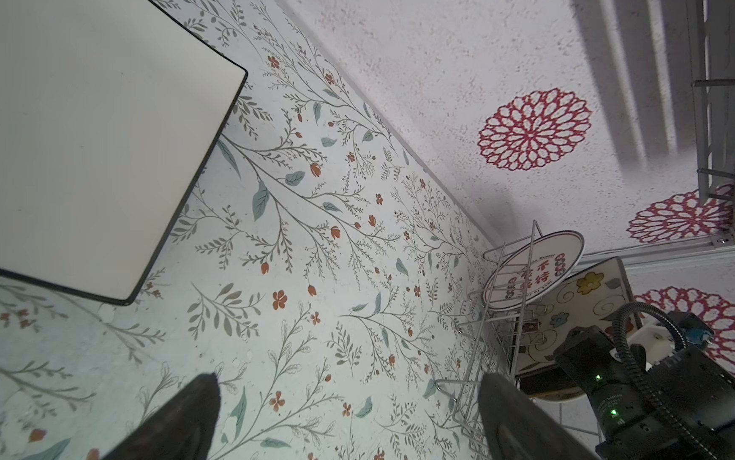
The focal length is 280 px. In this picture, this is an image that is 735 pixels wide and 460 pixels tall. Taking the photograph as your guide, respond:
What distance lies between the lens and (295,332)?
268 mm

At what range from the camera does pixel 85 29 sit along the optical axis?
19.6 centimetres

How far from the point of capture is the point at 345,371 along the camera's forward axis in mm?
301

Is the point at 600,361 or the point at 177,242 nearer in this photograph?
the point at 177,242

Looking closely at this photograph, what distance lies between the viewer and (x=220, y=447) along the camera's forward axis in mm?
202

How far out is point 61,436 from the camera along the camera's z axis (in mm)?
146

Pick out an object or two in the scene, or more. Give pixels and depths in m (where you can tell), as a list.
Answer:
- red-lettered plate (534, 274): 0.534 m
- square white plate (78, 129): 0.181 m
- rack (494, 327)

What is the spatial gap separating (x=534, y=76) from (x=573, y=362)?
0.385 m

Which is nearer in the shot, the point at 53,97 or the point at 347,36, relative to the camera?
the point at 53,97

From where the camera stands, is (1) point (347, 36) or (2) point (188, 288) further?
(1) point (347, 36)

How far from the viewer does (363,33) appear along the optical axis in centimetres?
42.1

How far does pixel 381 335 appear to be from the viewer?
355 millimetres

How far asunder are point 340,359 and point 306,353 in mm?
44

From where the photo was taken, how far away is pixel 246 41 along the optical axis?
0.307 metres

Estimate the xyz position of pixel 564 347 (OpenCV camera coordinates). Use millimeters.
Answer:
(267, 150, 406)

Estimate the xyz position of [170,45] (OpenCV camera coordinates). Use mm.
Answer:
(-176, -154, 240)

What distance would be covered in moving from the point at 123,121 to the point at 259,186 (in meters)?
0.112

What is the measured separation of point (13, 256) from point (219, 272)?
0.114m
